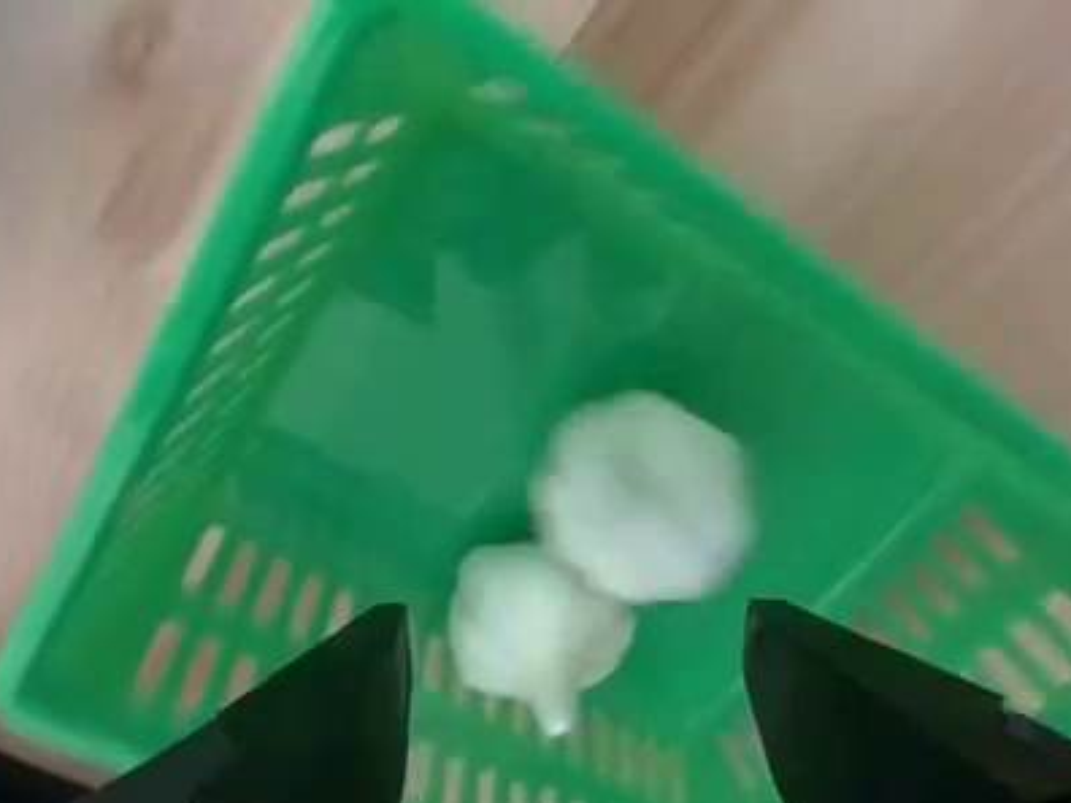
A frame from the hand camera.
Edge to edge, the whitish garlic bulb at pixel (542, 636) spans 31 millimetres.
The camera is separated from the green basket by 148 millimetres.
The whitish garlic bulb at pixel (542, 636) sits 156 millimetres from the camera.
